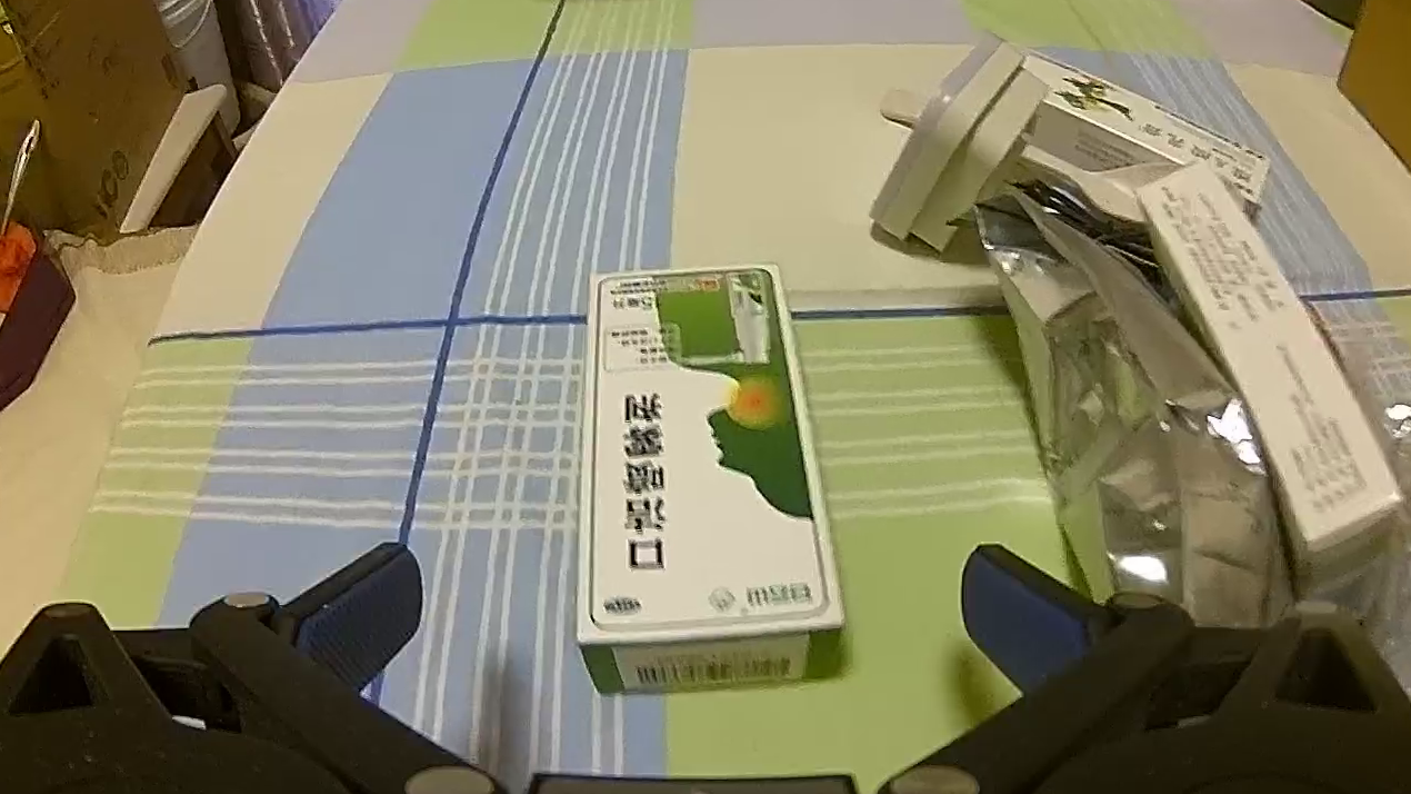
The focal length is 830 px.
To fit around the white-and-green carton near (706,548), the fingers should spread 54 mm.
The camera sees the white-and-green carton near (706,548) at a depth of 175 mm.
